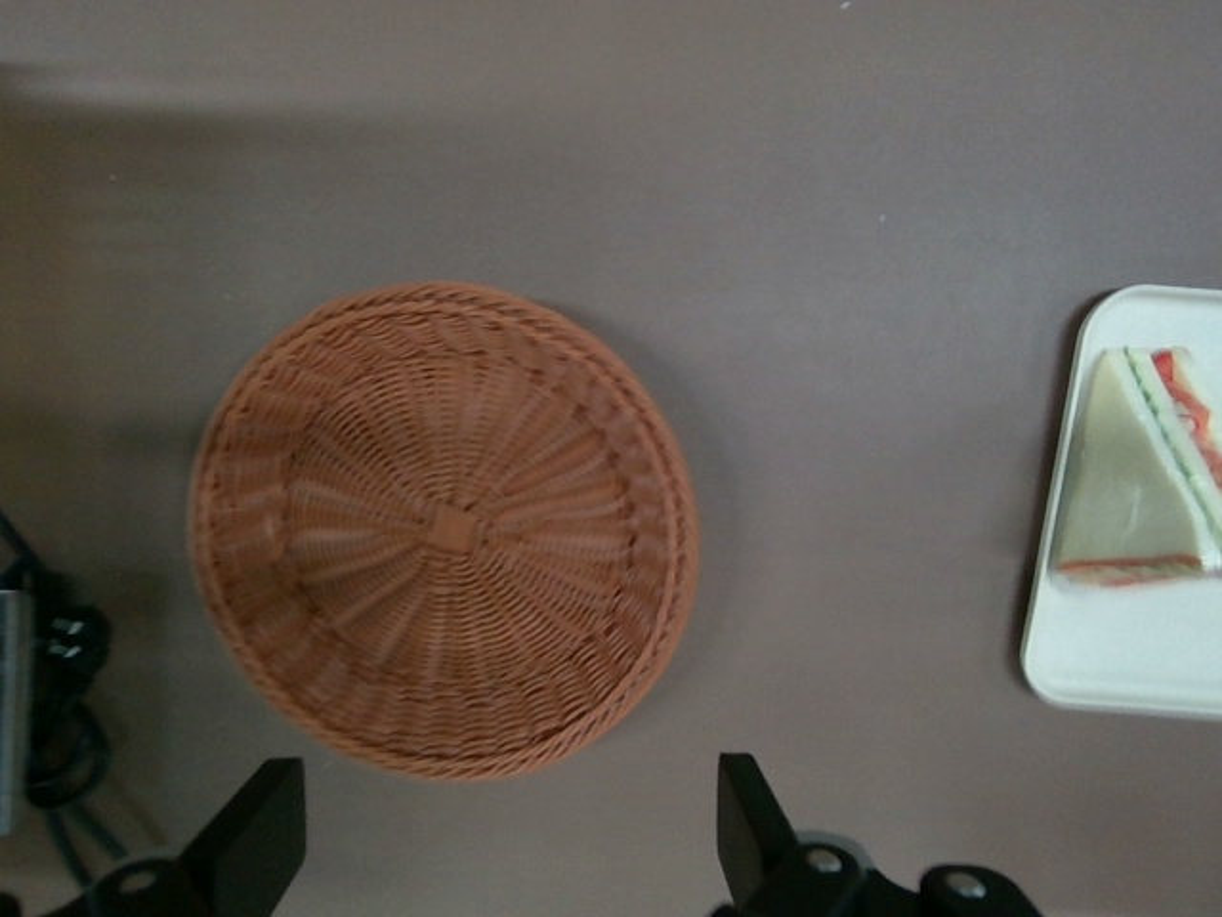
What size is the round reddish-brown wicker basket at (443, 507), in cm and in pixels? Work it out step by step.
Real size ≈ 28.9 cm
Opposite edges: (298, 325), (593, 738)
Size in the image = √((593 − 298)² + (738 − 325)²) = 508 px
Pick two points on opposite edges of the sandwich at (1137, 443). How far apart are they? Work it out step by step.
Real size ≈ 14.2 cm
Opposite edges: (1137, 350), (1137, 583)
Size in the image = 583 − 350 = 233 px
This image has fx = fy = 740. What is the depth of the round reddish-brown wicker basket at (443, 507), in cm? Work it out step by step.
Distance = focal length × real size ÷ size in the image = 740 × 28.9 ÷ 508 = 42.1 cm
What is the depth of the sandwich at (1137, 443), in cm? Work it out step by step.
Distance = focal length × real size ÷ size in the image = 740 × 14.2 ÷ 233 = 45.1 cm
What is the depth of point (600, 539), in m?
0.46
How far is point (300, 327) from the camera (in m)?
0.40
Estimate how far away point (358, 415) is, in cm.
45.4
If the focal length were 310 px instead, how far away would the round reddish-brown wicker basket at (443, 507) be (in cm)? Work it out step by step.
Distance = focal length × real size ÷ size in the image = 310 × 28.9 ÷ 508 = 17.6 cm
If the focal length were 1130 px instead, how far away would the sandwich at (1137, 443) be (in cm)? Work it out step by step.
Distance = focal length × real size ÷ size in the image = 1130 × 14.2 ÷ 233 = 68.9 cm
